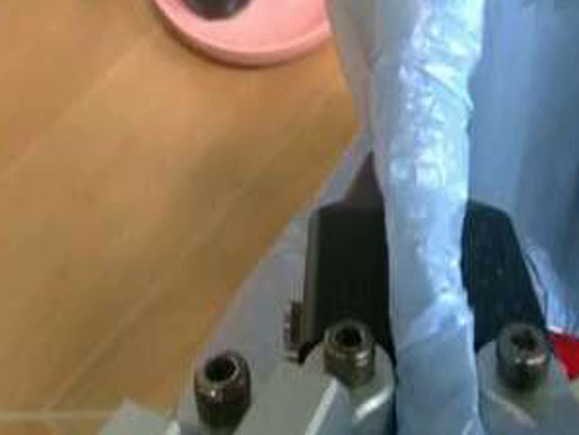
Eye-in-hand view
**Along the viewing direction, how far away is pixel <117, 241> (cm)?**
48.5 centimetres

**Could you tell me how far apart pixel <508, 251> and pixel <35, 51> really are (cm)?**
52.0 centimetres

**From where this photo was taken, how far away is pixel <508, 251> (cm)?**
10.7 centimetres

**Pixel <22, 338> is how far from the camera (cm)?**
46.4 centimetres

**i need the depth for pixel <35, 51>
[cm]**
54.9 centimetres

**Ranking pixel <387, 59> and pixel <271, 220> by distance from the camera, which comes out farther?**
pixel <271, 220>

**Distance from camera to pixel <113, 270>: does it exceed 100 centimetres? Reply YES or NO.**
NO

